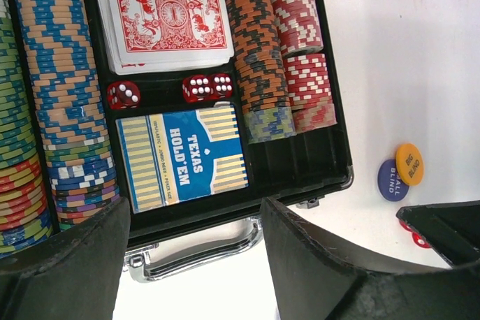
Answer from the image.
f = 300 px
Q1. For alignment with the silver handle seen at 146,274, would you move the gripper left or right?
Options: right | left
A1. left

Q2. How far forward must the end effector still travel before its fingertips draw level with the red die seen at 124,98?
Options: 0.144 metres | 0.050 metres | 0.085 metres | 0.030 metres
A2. 0.085 metres

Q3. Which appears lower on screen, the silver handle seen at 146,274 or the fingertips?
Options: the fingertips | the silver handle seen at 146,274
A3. the silver handle seen at 146,274

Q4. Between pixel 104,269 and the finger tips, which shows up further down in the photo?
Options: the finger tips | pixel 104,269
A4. pixel 104,269

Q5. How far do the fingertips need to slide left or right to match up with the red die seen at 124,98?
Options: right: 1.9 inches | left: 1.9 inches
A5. left: 1.9 inches

